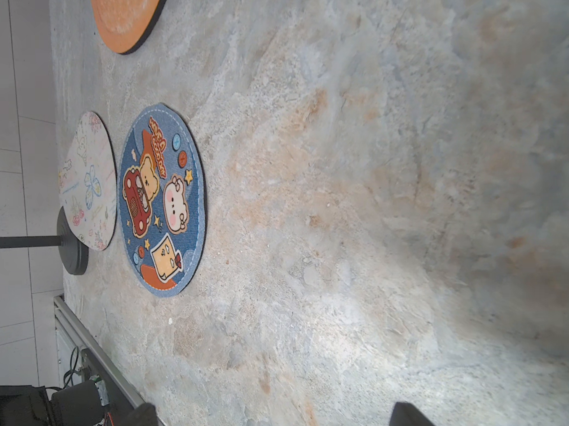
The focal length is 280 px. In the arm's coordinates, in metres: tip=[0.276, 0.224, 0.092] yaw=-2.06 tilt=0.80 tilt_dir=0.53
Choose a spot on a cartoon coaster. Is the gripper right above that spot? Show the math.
Cartoon coaster: at (160, 179)
Going straight down, the gripper lands at: (370, 341)
Offset right in the picture ≈ -0.222 m
Offset up in the picture ≈ 0.105 m
Picture right, in the arm's axes = (cos(yaw), sin(yaw)) = (cos(-2.06), sin(-2.06)) = (-0.470, -0.883)
Picture up, in the arm's axes = (-sin(yaw), cos(yaw)) = (0.883, -0.470)
Move = offset right × picture right + offset up × picture up = -0.222 × (-0.470, -0.883) + 0.105 × (0.883, -0.470) = (0.197, 0.147) m
Goal = tip + move = (0.276, 0.224) + (0.197, 0.147) = (0.473, 0.371) m
Distance to move = √(0.197² + 0.147²) = 0.246 m
Lined up (within 0.02 m)? 0.246 ≥ 0.02, so no
